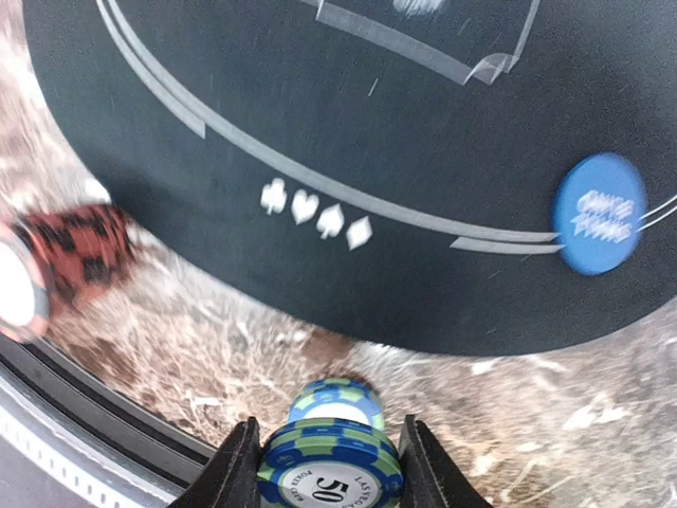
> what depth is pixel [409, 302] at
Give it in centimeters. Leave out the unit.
13.3
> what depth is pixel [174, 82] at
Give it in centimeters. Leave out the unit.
11.7
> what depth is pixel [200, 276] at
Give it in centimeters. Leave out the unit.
13.5
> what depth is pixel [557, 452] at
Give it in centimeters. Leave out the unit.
15.3
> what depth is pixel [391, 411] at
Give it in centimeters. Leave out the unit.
14.7
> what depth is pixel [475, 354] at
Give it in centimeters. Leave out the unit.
13.7
